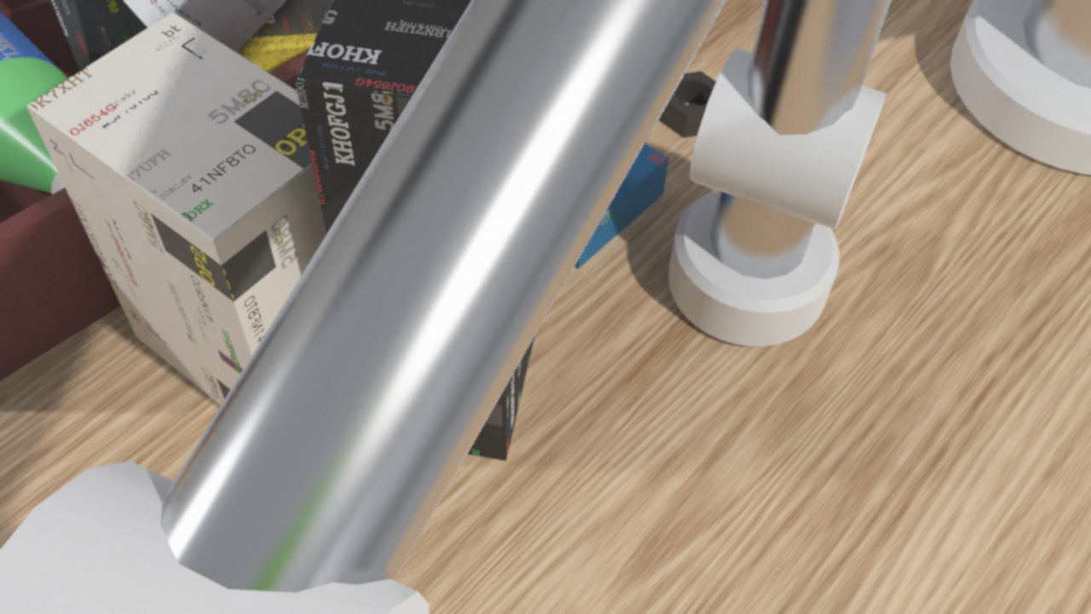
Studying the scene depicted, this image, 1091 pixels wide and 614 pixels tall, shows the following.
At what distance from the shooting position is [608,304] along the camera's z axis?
0.547m

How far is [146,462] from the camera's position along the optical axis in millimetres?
490

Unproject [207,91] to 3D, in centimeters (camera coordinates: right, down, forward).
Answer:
(-12.5, -7.9, 41.4)

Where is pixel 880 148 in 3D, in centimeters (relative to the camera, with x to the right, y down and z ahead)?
(18.3, -8.6, 61.4)

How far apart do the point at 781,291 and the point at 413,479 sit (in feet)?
1.106

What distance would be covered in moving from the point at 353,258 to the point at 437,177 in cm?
2.1

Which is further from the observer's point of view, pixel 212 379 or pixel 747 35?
pixel 747 35

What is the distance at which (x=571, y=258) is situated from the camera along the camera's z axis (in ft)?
0.715

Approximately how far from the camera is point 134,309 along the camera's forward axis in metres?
0.498

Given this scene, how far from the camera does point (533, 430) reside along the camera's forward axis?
504 millimetres

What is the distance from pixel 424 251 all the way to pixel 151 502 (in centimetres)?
6.7

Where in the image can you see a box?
(188, 192)

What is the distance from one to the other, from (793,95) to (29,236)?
0.321 meters

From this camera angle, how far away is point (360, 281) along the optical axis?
20.1cm

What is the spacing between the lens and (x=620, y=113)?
0.214 meters

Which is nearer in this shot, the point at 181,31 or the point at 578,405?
the point at 181,31

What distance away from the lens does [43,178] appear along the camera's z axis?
0.536 meters

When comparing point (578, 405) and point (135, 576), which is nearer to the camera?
point (135, 576)
